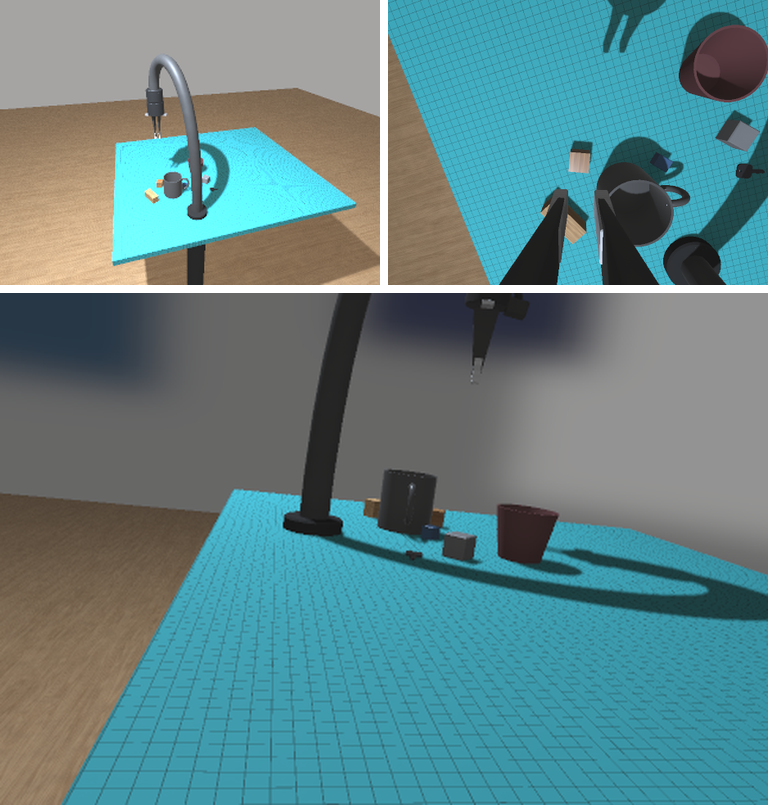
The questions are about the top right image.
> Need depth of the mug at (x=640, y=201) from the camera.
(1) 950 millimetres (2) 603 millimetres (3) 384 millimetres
(3) 384 millimetres
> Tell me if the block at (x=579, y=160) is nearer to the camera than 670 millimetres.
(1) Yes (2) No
(1) Yes
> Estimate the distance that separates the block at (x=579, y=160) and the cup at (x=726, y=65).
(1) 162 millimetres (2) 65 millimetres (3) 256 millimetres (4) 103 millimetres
(3) 256 millimetres
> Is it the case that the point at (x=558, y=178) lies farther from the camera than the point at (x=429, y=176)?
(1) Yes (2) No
(2) No
